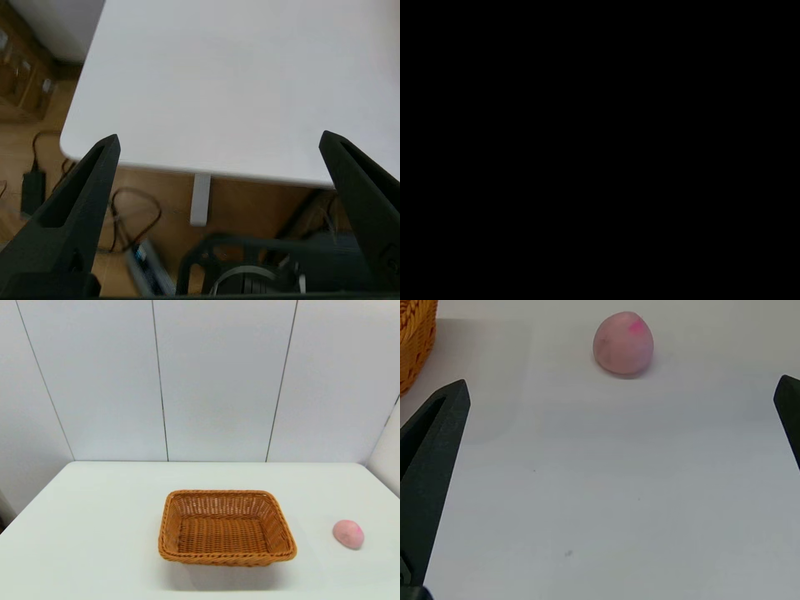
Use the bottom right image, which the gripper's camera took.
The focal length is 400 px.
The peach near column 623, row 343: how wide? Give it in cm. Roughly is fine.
The peach near column 623, row 343: about 6 cm.
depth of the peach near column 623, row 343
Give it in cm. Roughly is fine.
Somewhere near 37 cm.
